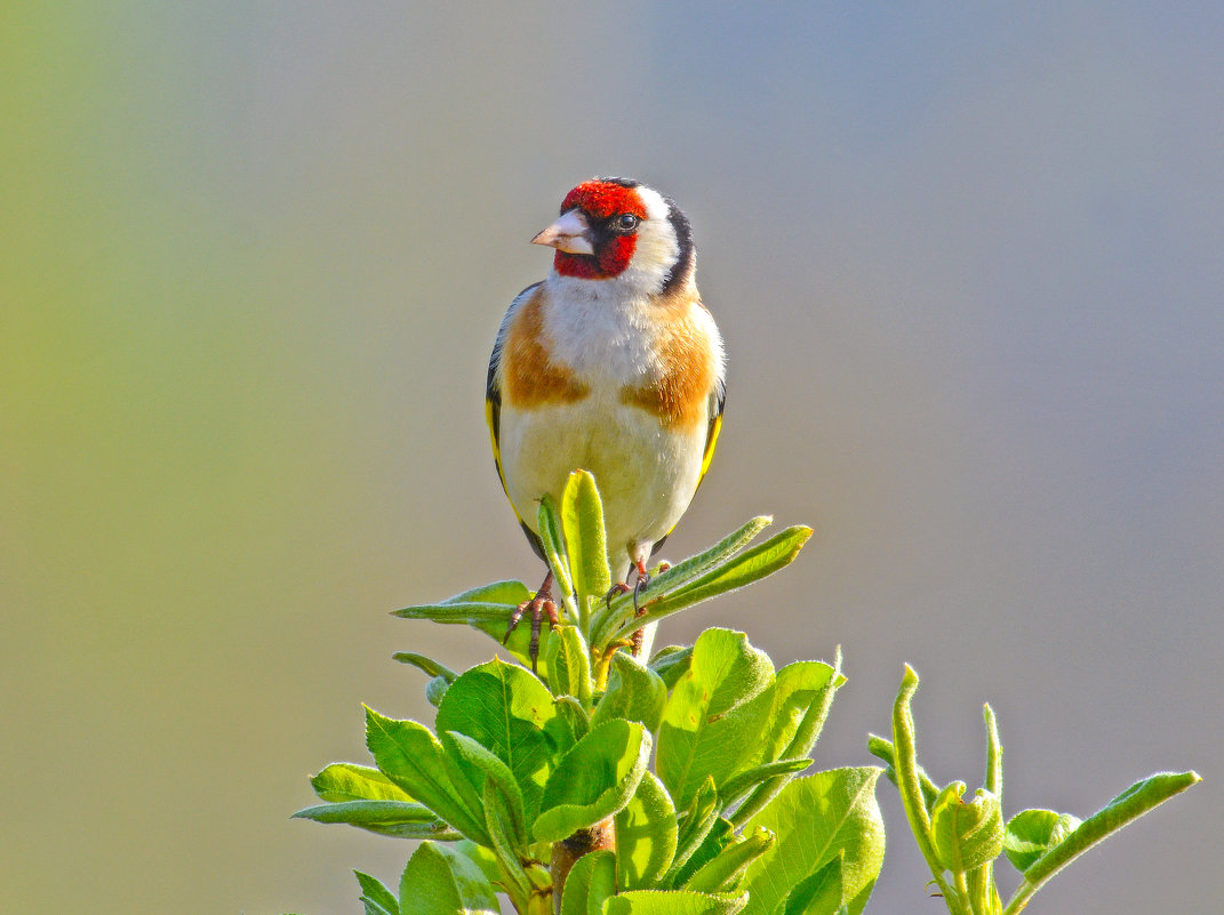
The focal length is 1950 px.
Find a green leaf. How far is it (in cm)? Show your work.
Pixel: (912, 777)
Edges: (908, 665), (946, 897)
Size in pixels = sqrt((946 - 908)**2 + (897 - 665)**2) = 235 px
Real size ~ 5.0 cm
Depth = focal length * real size / size in pixels = 1950 * 5.0 / 235 = 41.5 cm
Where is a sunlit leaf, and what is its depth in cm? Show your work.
Pixel: (713, 713)
Edges: (676, 804), (745, 636)
Size in pixels = sqrt((745 - 676)**2 + (804 - 636)**2) = 182 px
Real size ~ 4.0 cm
Depth = focal length * real size / size in pixels = 1950 * 4.0 / 182 = 42.9 cm
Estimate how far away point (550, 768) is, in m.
0.42
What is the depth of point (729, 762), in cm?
42.7
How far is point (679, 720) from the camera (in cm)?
42.9
